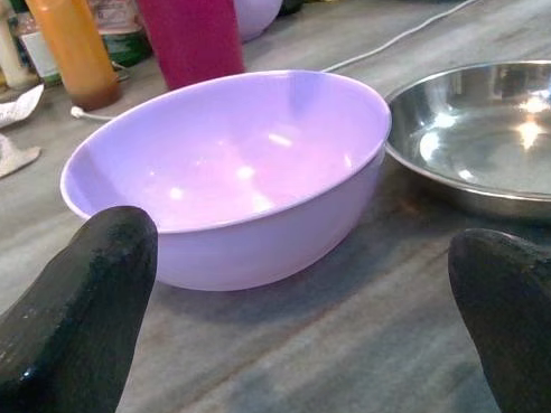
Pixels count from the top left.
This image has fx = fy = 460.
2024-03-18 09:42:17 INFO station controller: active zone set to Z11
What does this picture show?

It shows a robot or hand-held gripper's dark fingers in front of a light purple bowl on a countertop, with a metal dish and assorted containers around it.

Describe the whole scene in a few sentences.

A lilac bowl sits tilted on a grey, streaked countertop, with a shiny metal dish to its right. Behind it are a dark pink object, an orange bottle-like container, other items and a white cord. Two dark gripper fingers reach in from the lower left and right.

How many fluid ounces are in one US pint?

16 US fluid ounces

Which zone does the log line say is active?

Zone Z11

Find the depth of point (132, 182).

The camera is 22.8 cm from point (132, 182).

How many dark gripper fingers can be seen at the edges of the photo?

Two gripper fingers can be seen.

